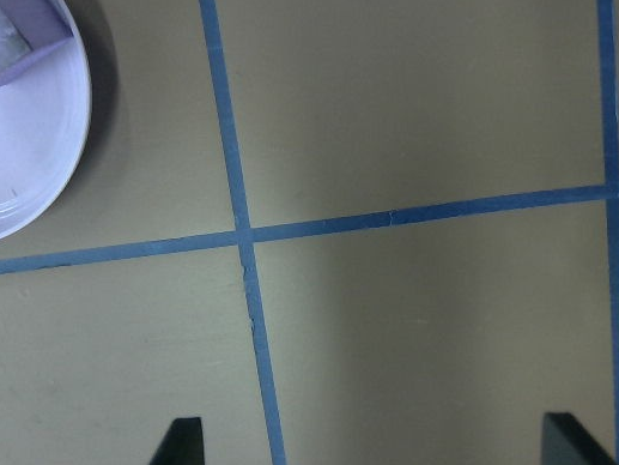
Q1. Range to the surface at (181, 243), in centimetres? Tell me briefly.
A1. From the lens, the surface at (181, 243) is about 37.2 centimetres away.

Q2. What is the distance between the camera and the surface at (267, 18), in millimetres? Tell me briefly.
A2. The distance between the lens and the surface at (267, 18) is 342 millimetres.

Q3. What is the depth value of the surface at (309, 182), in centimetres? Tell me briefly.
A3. The surface at (309, 182) sits 35.9 centimetres from the camera.

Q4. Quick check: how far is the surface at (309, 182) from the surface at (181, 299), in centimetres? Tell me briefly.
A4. The estimated distance from the surface at (181, 299) to the surface at (309, 182) is 11.8 centimetres.

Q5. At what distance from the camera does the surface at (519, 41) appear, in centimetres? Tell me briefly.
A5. The camera sees the surface at (519, 41) at a depth of 33.3 centimetres.

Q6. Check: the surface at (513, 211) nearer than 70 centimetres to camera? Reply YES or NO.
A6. YES

